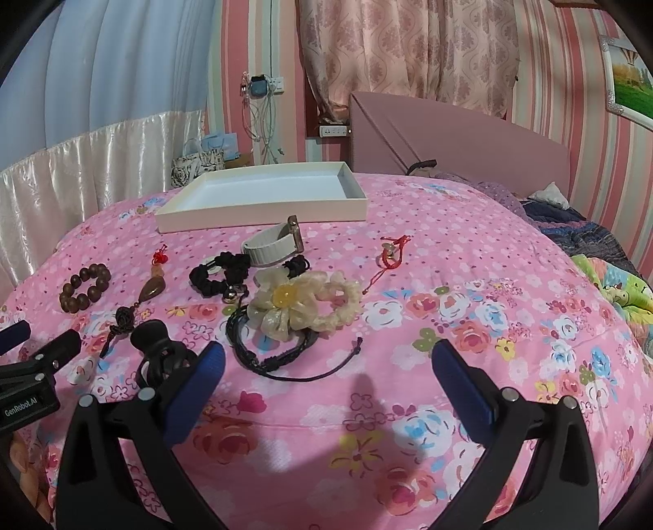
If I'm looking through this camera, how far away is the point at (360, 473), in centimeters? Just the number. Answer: 10.3
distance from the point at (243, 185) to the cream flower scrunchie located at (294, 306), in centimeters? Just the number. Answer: 42.6
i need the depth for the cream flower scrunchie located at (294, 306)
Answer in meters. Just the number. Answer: 0.173
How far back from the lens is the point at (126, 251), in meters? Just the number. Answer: 0.301
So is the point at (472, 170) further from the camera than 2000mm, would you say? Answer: no
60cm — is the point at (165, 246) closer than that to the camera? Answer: yes
